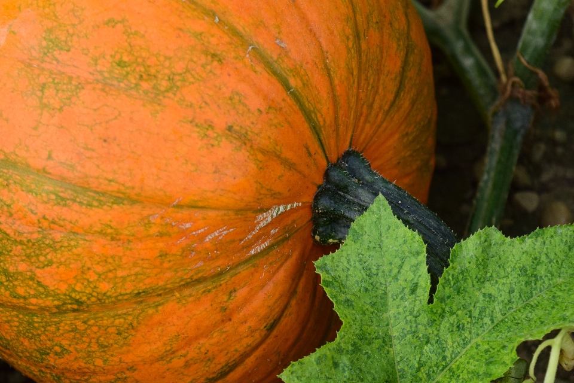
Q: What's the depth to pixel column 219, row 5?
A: around 56.8 cm
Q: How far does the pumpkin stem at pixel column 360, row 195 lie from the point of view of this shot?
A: around 60.8 cm
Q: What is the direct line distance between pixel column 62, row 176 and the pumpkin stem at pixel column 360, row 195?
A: around 18.8 cm
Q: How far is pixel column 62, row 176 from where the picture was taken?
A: around 54.9 cm
